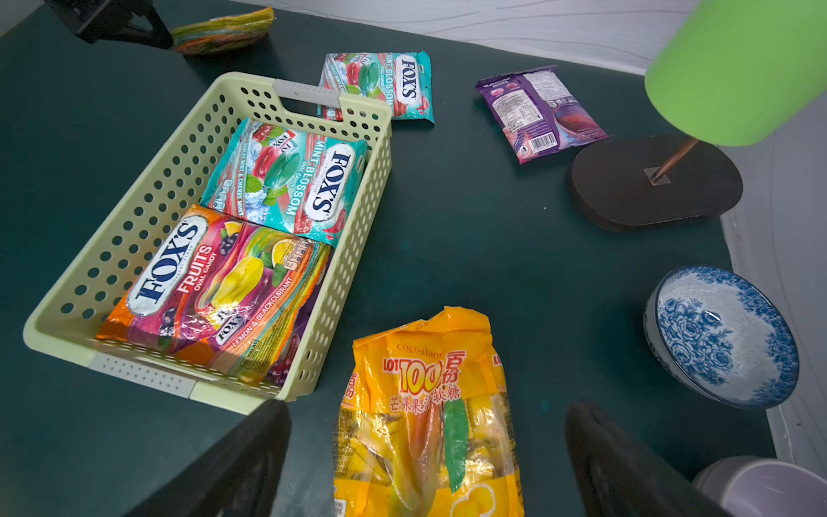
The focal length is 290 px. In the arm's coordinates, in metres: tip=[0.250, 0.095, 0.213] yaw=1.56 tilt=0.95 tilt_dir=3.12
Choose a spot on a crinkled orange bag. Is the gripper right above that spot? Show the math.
Crinkled orange bag: at (423, 442)
Spot straight below the gripper: (417, 418)
Gap right in the picture ≈ 0.005 m
Gap up in the picture ≈ -0.015 m
Picture right, in the arm's axes = (cos(yaw), sin(yaw)) = (cos(1.56), sin(1.56)) = (0.011, 1.000)
Picture up, in the arm's axes = (-sin(yaw), cos(yaw)) = (-1.000, 0.011)
Move = gap right × picture right + gap up × picture up = 0.005 × (0.011, 1.000) + (-0.015) × (-1.000, 0.011) = (0.015, 0.005) m
Target = tip + move = (0.250, 0.095) + (0.015, 0.005) = (0.265, 0.100) m
Distance to move = √(0.015² + 0.005²) = 0.016 m
Lined up (within 0.02 m)? 0.016 < 0.02, so yes
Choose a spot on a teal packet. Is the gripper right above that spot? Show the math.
Teal packet: at (285, 178)
Spot straight below the gripper: (417, 418)
Gap right in the picture ≈ -0.155 m
Gap up in the picture ≈ 0.224 m
Picture right, in the arm's axes = (cos(yaw), sin(yaw)) = (cos(1.56), sin(1.56)) = (0.011, 1.000)
Picture up, in the arm's axes = (-sin(yaw), cos(yaw)) = (-1.000, 0.011)
Move = gap right × picture right + gap up × picture up = -0.155 × (0.011, 1.000) + 0.224 × (-1.000, 0.011) = (-0.226, -0.153) m
Target = tip + move = (0.250, 0.095) + (-0.226, -0.153) = (0.024, -0.058) m
Distance to move = √((-0.226)² + (-0.153)²) = 0.273 m
Lined up (within 0.02 m)? 0.273 ≥ 0.02, so no
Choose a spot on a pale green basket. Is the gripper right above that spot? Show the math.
Pale green basket: at (96, 286)
Spot straight below the gripper: (417, 418)
Gap right in the picture ≈ -0.282 m
Gap up in the picture ≈ 0.091 m
Picture right, in the arm's axes = (cos(yaw), sin(yaw)) = (cos(1.56), sin(1.56)) = (0.011, 1.000)
Picture up, in the arm's axes = (-sin(yaw), cos(yaw)) = (-1.000, 0.011)
Move = gap right × picture right + gap up × picture up = -0.282 × (0.011, 1.000) + 0.091 × (-1.000, 0.011) = (-0.094, -0.281) m
Target = tip + move = (0.250, 0.095) + (-0.094, -0.281) = (0.156, -0.186) m
Distance to move = √((-0.094)² + (-0.281)²) = 0.296 m
Lined up (within 0.02 m)? 0.296 ≥ 0.02, so no
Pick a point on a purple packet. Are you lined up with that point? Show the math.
Purple packet: at (544, 121)
Spot straight below the gripper: (417, 418)
Gap right in the picture ≈ 0.174 m
Gap up in the picture ≈ 0.353 m
Picture right, in the arm's axes = (cos(yaw), sin(yaw)) = (cos(1.56), sin(1.56)) = (0.011, 1.000)
Picture up, in the arm's axes = (-sin(yaw), cos(yaw)) = (-1.000, 0.011)
Move = gap right × picture right + gap up × picture up = 0.174 × (0.011, 1.000) + 0.353 × (-1.000, 0.011) = (-0.351, 0.178) m
Target = tip + move = (0.250, 0.095) + (-0.351, 0.178) = (-0.101, 0.273) m
Distance to move = √((-0.351)² + 0.178²) = 0.394 m
Lined up (within 0.02 m)? 0.394 ≥ 0.02, so no
